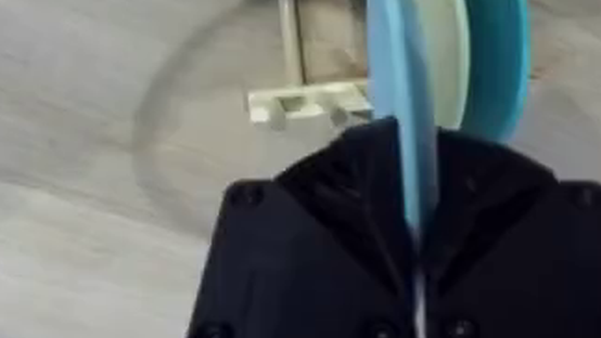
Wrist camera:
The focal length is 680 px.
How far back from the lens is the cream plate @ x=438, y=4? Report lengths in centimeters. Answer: 25.8 centimeters
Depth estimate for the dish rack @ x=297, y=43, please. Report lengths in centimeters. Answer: 35.4 centimeters
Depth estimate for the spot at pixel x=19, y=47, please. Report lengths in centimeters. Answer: 35.6 centimeters
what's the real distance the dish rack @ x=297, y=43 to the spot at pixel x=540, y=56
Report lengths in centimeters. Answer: 14.0 centimeters
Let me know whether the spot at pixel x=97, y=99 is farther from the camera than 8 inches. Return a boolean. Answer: true
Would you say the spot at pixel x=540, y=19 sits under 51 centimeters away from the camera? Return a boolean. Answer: true
